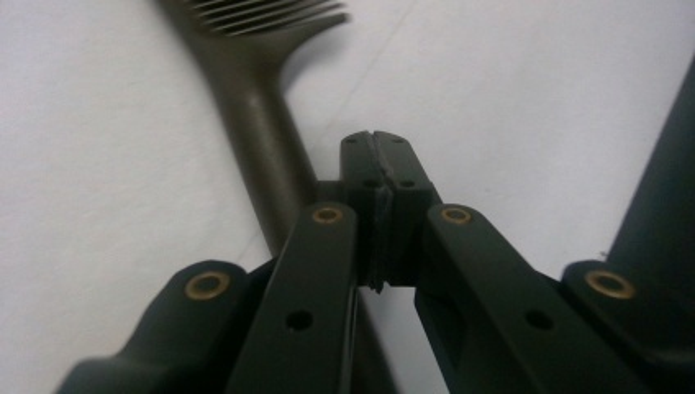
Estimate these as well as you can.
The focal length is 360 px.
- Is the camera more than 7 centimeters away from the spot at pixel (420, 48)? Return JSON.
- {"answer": true}
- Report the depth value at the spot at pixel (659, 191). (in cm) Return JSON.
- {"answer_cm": 13.4}
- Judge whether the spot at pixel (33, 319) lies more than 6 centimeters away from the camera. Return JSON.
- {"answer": true}
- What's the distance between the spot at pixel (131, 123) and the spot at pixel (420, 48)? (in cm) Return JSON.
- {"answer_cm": 9.4}
